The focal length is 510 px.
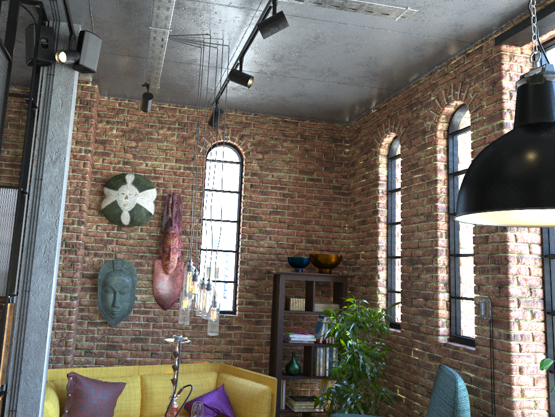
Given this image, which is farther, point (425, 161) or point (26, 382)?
point (425, 161)

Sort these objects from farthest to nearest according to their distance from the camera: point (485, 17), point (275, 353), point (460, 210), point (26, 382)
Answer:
point (275, 353) > point (485, 17) > point (26, 382) > point (460, 210)

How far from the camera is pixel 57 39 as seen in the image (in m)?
3.40

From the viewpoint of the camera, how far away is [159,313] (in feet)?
16.0

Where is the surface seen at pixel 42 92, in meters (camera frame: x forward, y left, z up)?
(3.34, 1.61, 0.80)

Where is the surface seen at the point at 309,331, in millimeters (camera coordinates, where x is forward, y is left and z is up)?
(5293, -327, -1252)

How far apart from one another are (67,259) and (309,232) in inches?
95.8

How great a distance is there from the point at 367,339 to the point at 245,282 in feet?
4.17

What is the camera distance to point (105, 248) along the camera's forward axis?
4.80 metres

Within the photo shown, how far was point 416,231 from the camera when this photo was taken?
13.9 ft

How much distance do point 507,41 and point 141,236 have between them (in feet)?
11.3

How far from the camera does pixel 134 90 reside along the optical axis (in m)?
4.78

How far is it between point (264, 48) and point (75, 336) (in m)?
3.06

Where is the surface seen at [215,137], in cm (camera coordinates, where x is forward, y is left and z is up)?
(523, 65, 73)

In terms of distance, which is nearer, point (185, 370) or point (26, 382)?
point (26, 382)

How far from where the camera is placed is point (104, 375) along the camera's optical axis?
4.37 m

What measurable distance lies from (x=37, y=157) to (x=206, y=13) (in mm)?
1488

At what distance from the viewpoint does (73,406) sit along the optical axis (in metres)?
3.81

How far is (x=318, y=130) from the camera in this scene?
18.3 ft

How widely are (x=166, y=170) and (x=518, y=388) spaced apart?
345 cm

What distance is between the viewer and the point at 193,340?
4.94m

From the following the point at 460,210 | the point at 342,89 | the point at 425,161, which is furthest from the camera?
the point at 342,89

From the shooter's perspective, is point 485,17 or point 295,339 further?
point 295,339
